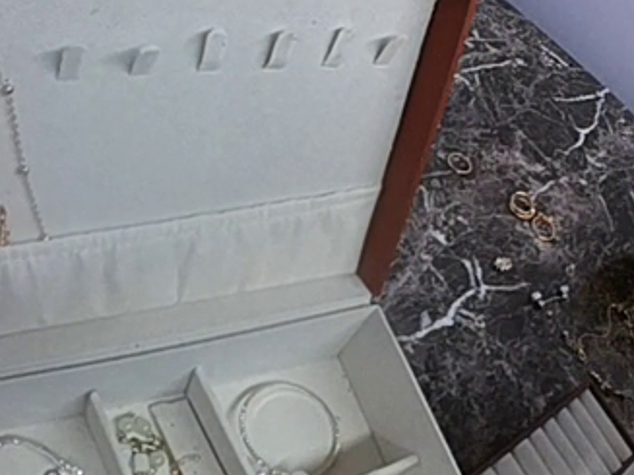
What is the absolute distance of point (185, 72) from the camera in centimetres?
23.1

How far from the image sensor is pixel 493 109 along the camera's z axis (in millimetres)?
599

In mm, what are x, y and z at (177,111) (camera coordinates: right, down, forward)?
(-51, -47, 239)

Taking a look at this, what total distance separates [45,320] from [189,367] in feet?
0.24

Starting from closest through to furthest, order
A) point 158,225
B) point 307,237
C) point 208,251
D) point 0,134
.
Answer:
1. point 0,134
2. point 158,225
3. point 208,251
4. point 307,237

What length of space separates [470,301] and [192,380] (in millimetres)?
212

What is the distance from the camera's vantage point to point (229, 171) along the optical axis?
27.1cm

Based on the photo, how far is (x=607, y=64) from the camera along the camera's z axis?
78.0 centimetres

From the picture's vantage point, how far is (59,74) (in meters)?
0.20

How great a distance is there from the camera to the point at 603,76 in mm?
790

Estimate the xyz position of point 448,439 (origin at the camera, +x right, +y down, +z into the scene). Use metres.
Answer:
(0.079, 0.119, 0.379)

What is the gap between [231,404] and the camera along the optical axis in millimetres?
339

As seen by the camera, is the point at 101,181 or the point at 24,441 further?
the point at 24,441

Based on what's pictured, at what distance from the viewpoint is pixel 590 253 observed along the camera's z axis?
0.53 m

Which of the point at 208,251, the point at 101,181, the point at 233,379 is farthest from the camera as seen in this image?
the point at 233,379

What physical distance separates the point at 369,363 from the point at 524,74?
1.422 feet

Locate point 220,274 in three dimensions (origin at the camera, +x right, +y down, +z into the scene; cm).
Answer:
(-4.4, 1.7, 30.3)

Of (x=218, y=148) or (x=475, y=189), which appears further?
(x=475, y=189)

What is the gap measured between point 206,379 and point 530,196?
0.34 metres

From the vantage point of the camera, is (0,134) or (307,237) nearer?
(0,134)

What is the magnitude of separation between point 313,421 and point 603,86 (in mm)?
569

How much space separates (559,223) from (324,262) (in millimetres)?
282

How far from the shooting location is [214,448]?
319 mm
